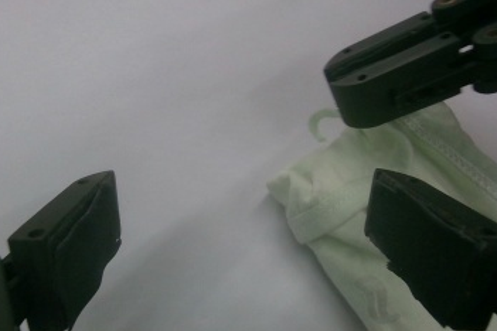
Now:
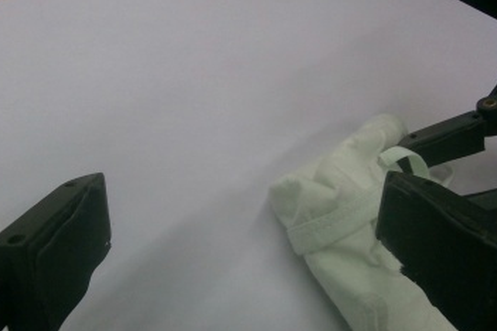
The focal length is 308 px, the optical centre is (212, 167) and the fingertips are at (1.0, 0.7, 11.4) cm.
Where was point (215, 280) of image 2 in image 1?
[222, 271]
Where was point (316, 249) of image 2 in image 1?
[316, 237]
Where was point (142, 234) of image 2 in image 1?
[147, 229]
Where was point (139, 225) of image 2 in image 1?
[145, 221]
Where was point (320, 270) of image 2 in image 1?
[322, 257]
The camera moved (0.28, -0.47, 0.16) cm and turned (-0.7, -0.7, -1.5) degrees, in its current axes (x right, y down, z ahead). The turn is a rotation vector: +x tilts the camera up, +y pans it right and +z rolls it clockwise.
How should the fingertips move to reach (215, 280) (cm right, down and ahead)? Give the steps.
Match in image 1: (222, 271)
Lens distortion: small
Without the rotation = (222, 271) rotated by (0.7, 0.7, 1.5) degrees = (223, 267)
Parallax in y = 267 - 280 = -13 px
Pixels from centre = 267 - 167 = 100 px
Depth = (focal length * move down - pixels from centre * move ahead) / parallax = (308 * (-0.47) - 100 * 0.16) / (-13) = (-144.76 - 16) / (-13) = -160.76 / (-13) = 12.4 cm
Right of the camera = (x - centre x) * depth / focal length = (215 - 212) * 12.4 / 308 = 0.1 cm
Down from the camera = (y - centre y) * depth / focal length = (280 - 167) * 12.4 / 308 = 4.5 cm
From the fingertips = (right, down, depth) - fingertips = (0.1, 4.5, 12.4) - (1.0, 0.7, 11.4) = (-0.9, 3.8, 1.0) cm
If I closed now, would that point be between the fingertips? no
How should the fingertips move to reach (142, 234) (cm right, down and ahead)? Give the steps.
Match in image 1: (147, 229)
Lens distortion: small
Without the rotation = (147, 229) rotated by (0.7, 0.7, 1.5) degrees = (150, 223)
Parallax in y = 223 - 234 = -11 px
Pixels from centre = 223 - 167 = 56 px
Depth = (focal length * move down - pixels from centre * move ahead) / parallax = (308 * (-0.47) - 56 * 0.16) / (-11) = (-144.76 - 8.96) / (-11) = -153.72 / (-11) = 14.0 cm
Right of the camera = (x - centre x) * depth / focal length = (142 - 212) * 14.0 / 308 = -3.2 cm
Down from the camera = (y - centre y) * depth / focal length = (234 - 167) * 14.0 / 308 = 3.0 cm
From the fingertips = (right, down, depth) - fingertips = (-3.2, 3.0, 14.0) - (1.0, 0.7, 11.4) = (-4.2, 2.3, 2.6) cm
If I closed now, would that point be between the fingertips? no
